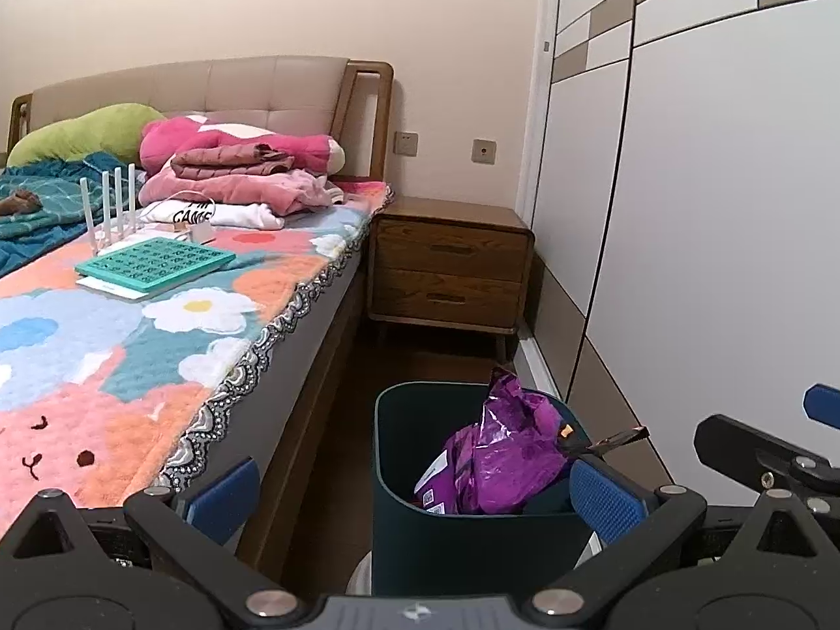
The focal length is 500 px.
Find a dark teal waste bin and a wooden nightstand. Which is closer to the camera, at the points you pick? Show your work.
Dark teal waste bin: at (467, 533), depth ≈ 37.6 cm
Wooden nightstand: at (452, 265), depth ≈ 142.0 cm
Comparison: 37.6 < 142.0
Closer to the camera: dark teal waste bin
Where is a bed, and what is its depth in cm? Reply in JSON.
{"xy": [94, 327], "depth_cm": 51.4}
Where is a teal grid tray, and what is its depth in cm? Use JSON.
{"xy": [156, 262], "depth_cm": 70.0}
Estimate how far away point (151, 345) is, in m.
0.502
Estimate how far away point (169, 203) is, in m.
1.022
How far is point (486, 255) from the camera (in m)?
1.411
